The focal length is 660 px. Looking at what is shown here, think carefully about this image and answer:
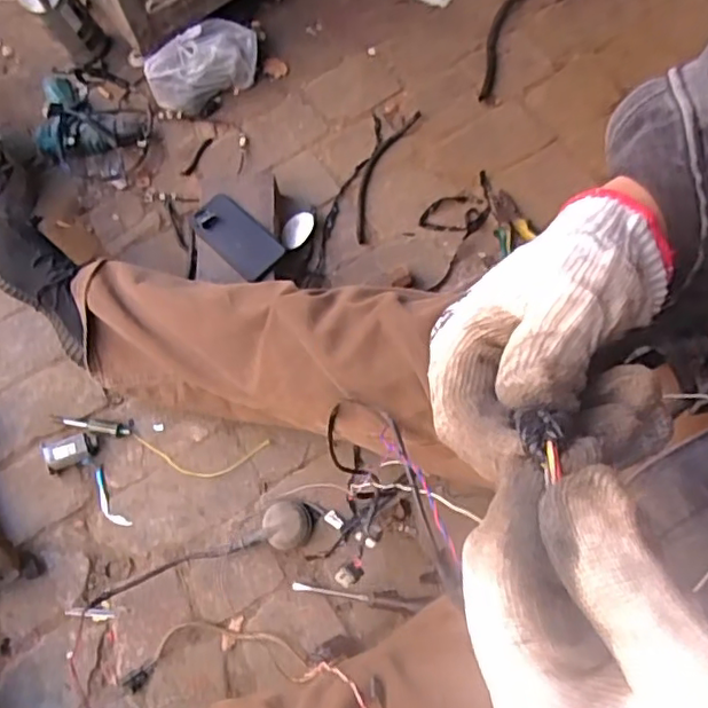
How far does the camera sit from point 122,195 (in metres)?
1.063

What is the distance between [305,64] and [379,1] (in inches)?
7.34

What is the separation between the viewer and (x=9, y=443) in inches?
36.65

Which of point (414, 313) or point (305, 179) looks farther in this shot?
point (305, 179)

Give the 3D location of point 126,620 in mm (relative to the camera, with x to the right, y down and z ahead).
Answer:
(-297, 347, 836)

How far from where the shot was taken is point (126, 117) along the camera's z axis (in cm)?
108.8

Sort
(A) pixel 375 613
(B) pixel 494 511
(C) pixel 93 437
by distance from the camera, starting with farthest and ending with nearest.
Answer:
(C) pixel 93 437, (A) pixel 375 613, (B) pixel 494 511

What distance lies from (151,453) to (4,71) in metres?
0.742

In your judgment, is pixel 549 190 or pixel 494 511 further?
pixel 549 190

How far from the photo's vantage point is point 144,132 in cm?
108.6

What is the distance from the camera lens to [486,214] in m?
1.050

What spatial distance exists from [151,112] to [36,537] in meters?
0.699

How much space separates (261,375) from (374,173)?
1.648 feet

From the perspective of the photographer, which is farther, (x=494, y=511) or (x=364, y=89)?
(x=364, y=89)

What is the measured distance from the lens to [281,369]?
2.278 ft

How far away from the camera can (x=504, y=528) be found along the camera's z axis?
0.184 metres

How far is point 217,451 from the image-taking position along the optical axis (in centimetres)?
91.5

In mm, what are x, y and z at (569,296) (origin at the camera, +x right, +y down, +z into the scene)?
(74, -19, 234)

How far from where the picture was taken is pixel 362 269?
3.329 feet

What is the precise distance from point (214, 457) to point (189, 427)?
58 mm

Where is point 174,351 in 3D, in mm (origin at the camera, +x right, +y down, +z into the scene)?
(-226, -2, 821)

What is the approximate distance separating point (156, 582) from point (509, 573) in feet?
2.559

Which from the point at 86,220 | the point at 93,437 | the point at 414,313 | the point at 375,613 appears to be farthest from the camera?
the point at 86,220
